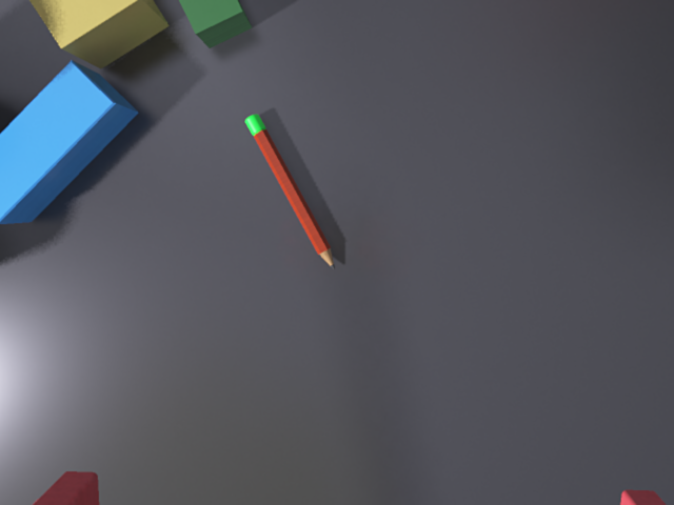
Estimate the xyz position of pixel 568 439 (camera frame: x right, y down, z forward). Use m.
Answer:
(0.184, 0.149, 0.415)

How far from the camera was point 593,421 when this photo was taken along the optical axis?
1.356ft

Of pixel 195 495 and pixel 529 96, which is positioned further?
pixel 195 495

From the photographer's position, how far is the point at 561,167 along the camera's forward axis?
0.395 m

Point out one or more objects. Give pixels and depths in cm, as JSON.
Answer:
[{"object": "block", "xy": [46, 145], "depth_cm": 36.5}, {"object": "cube", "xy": [216, 19], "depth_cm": 35.9}, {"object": "pencil", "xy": [290, 187], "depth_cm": 39.2}]

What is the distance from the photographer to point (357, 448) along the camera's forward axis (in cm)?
42.1

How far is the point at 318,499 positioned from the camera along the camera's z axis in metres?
0.426

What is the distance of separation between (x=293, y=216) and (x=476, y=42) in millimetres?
186

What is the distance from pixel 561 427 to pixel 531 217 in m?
0.169

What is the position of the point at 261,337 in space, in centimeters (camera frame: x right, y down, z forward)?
(-5.7, 6.5, 41.4)

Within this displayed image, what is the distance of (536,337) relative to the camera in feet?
1.338

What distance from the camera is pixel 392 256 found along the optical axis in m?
0.405

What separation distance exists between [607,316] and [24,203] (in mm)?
430

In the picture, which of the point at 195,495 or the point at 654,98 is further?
the point at 195,495

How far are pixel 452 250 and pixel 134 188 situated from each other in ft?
0.791

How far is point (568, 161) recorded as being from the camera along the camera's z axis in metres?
0.394

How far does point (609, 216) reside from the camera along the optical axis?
0.397 m
